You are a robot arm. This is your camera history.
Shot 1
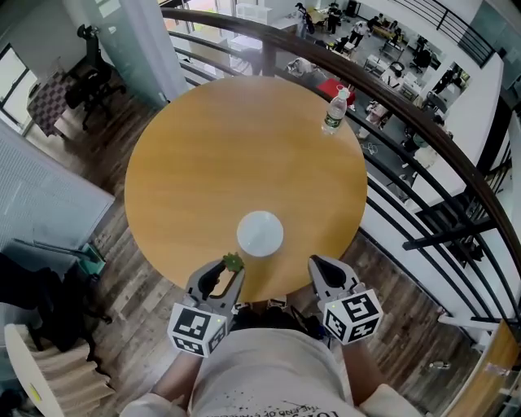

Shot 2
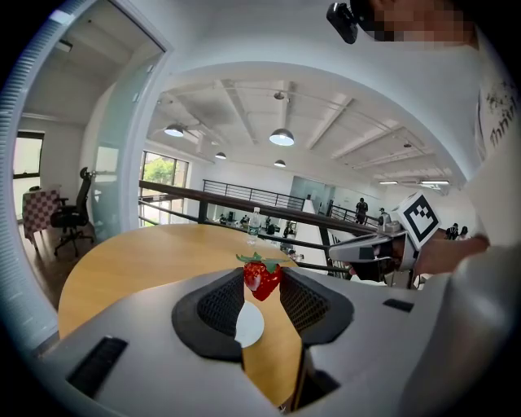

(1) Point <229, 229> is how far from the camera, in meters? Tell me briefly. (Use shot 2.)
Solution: The range from the camera to point <229, 229> is 0.91 m.
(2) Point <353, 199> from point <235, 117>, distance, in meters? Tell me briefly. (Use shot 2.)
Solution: Point <353, 199> and point <235, 117> are 7.25 m apart.
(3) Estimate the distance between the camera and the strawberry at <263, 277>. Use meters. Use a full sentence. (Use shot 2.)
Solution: Relative to the camera, the strawberry at <263, 277> sits at a depth of 0.09 m.
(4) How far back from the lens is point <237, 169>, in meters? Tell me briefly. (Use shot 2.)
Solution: Point <237, 169> is at a depth of 6.40 m.
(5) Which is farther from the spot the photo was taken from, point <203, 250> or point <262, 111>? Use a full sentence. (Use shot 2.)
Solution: Comparing how far point <203, 250> and point <262, 111> are from the camera, the farther is point <262, 111>.
